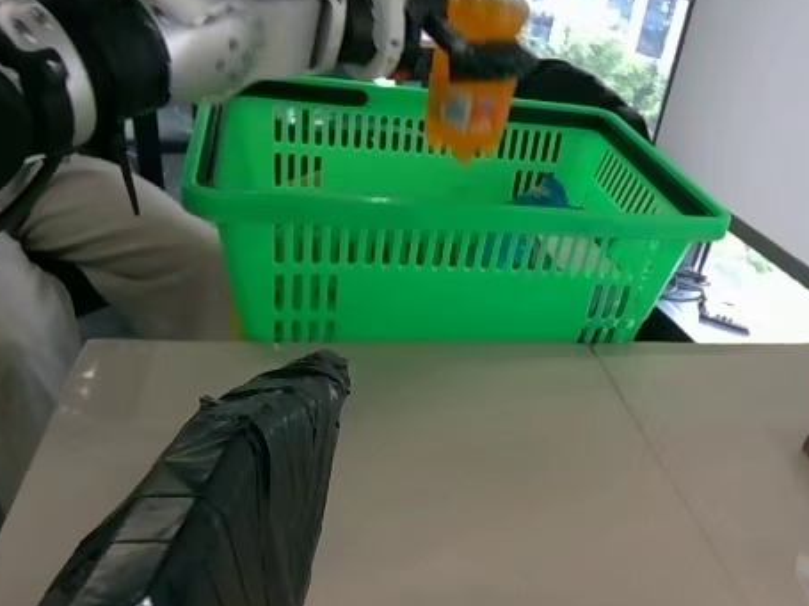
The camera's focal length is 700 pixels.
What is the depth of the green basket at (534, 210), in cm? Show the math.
True size ~ 37.2 cm
Edge pixels: (189, 209), (726, 212)
Size in pixels = sqrt((726 - 189)**2 + (212 - 209)**2) = 537 px
Distance from the camera = focal length * true size / size in pixels = 700 * 37.2 / 537 = 48.5 cm
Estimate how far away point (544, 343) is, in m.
0.560
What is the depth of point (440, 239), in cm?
48.6
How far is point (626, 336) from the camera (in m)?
0.572
